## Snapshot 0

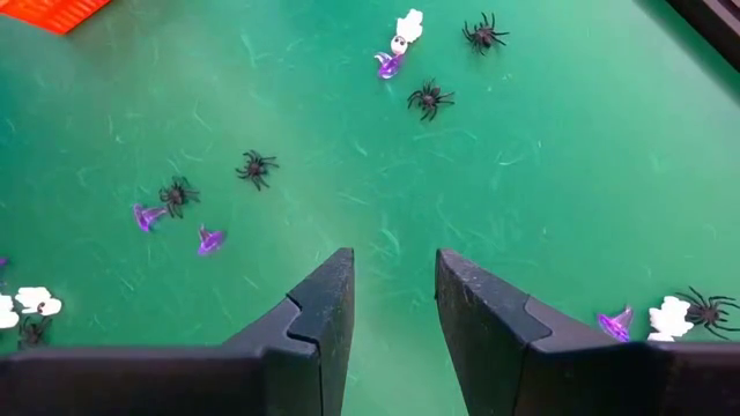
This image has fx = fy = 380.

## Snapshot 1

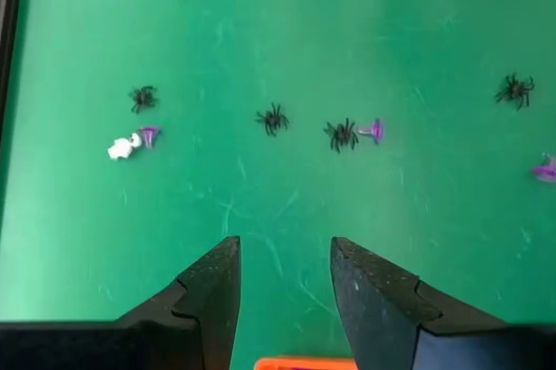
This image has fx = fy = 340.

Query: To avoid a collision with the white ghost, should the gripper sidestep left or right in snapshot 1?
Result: right
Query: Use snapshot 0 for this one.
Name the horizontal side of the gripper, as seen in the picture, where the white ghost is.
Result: right
